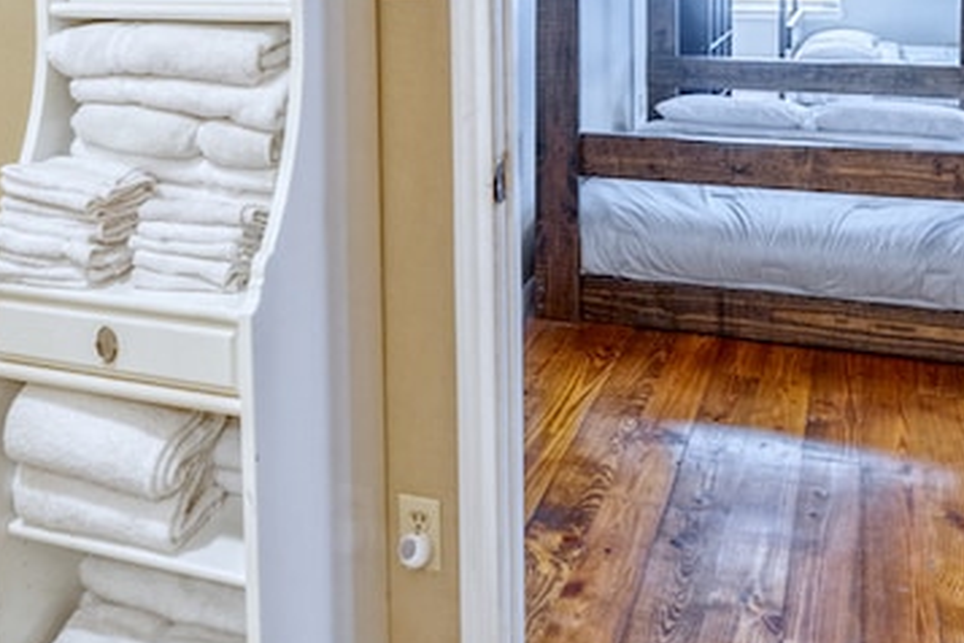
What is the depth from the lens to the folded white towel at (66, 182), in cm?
166.2
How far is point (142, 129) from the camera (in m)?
1.696
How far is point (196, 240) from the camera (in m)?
1.612
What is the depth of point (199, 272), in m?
1.598
